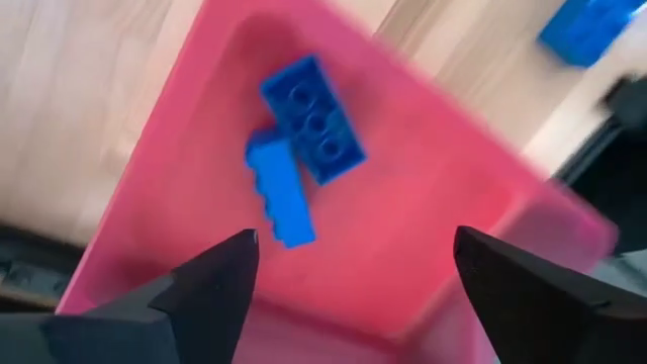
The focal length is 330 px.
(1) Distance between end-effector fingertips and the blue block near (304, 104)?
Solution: 8.4 centimetres
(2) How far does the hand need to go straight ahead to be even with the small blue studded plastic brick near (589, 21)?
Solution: 11.1 centimetres
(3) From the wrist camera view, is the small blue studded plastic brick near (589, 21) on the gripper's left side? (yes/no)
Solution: no
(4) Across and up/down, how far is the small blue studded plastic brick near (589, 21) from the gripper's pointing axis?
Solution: right by 14.1 centimetres, then up by 8.0 centimetres
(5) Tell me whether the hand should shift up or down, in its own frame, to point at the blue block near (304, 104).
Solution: up
